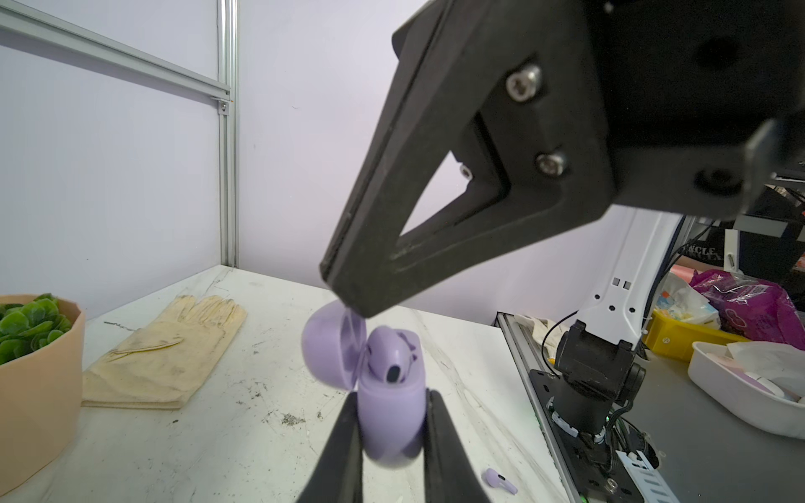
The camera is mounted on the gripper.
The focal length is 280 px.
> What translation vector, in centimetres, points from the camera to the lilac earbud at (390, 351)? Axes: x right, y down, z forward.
-0.1, 2.8, 8.3
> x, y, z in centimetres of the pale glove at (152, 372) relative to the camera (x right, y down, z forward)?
-31.6, 15.3, 36.9
